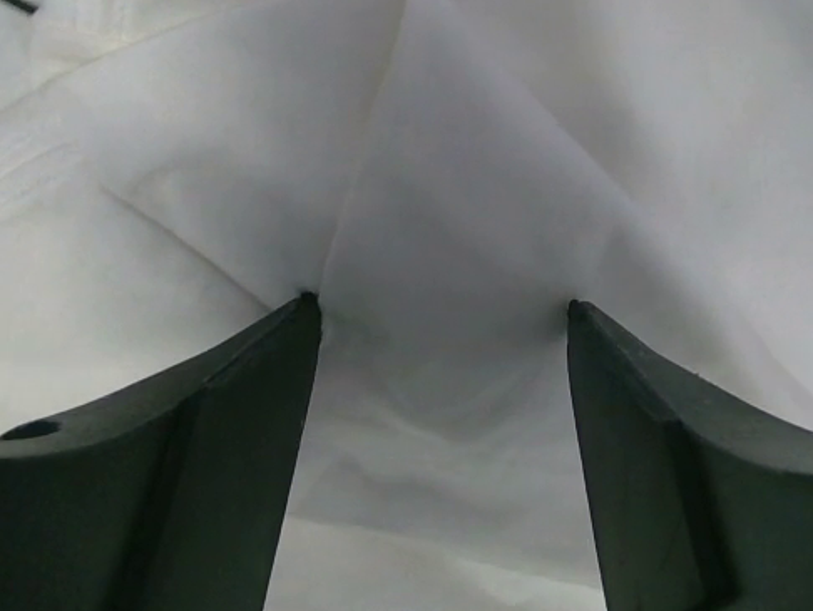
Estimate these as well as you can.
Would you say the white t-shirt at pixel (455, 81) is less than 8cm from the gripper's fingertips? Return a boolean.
true
